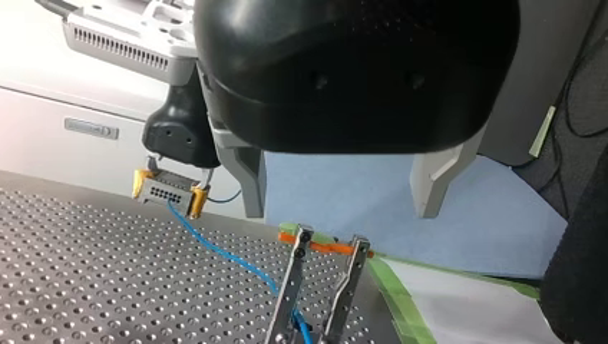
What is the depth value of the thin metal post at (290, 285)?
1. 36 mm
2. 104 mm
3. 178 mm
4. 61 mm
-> 3
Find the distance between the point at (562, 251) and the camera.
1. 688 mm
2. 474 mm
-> 1
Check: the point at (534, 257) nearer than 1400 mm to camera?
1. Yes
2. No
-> 1
